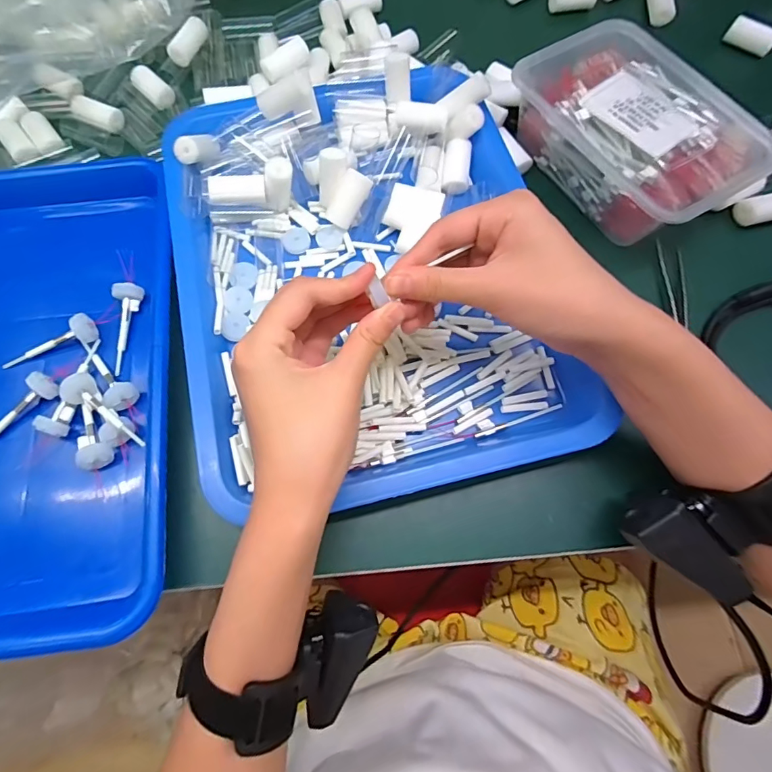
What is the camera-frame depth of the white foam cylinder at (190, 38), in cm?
41.5
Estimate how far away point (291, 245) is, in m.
0.31
